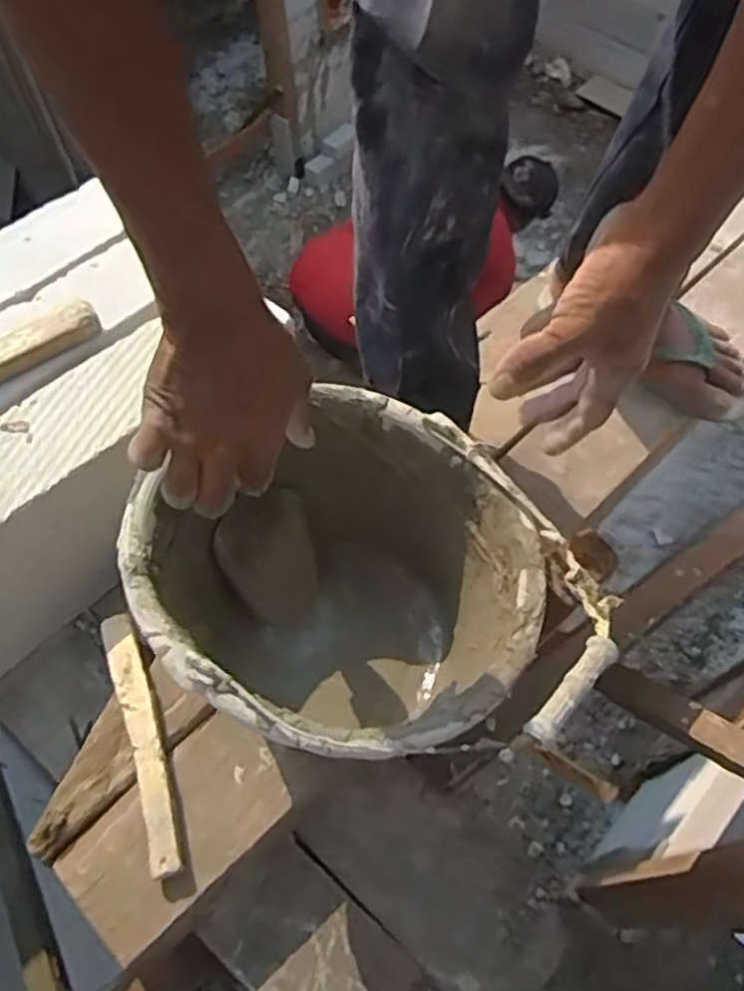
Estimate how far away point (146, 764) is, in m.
0.644
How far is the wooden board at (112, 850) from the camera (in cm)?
63.9
